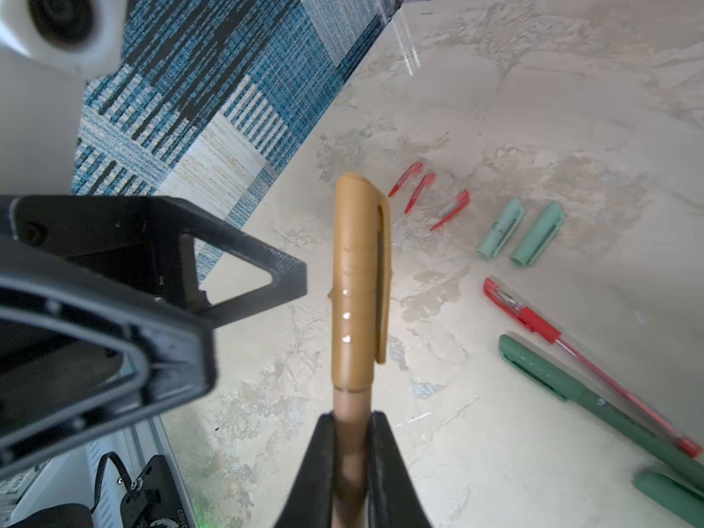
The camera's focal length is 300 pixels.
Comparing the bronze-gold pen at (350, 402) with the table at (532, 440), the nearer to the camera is the bronze-gold pen.
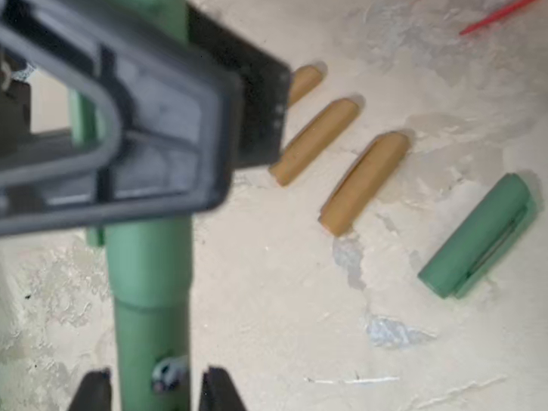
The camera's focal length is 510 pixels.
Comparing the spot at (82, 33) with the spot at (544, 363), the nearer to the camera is the spot at (82, 33).
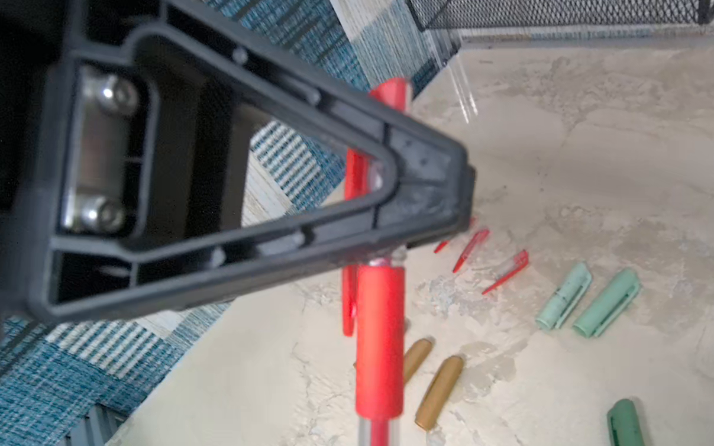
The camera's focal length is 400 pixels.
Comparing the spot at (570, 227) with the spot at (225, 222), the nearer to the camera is the spot at (225, 222).
